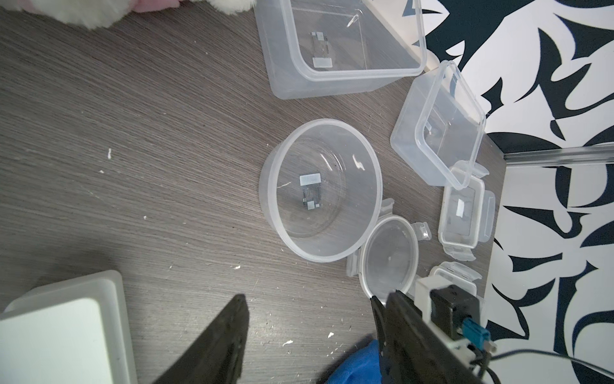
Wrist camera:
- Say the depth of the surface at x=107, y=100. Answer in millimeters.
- 211 millimeters
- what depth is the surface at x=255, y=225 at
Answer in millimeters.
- 287 millimeters
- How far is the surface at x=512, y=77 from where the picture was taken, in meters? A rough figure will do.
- 0.46 meters
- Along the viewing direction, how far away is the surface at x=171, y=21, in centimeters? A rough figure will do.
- 24 centimeters
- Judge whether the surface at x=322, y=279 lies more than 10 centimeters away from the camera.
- yes
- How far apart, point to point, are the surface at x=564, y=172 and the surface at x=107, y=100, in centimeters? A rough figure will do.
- 99 centimeters
